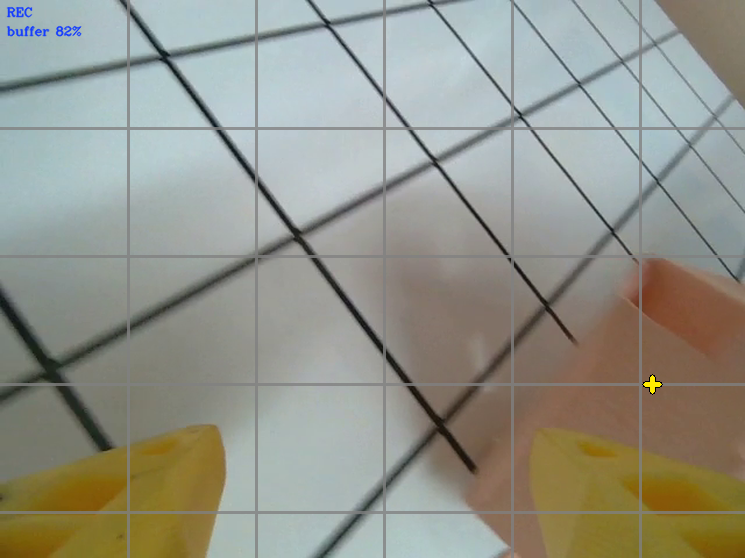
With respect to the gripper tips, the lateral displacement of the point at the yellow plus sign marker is 3in to the right.
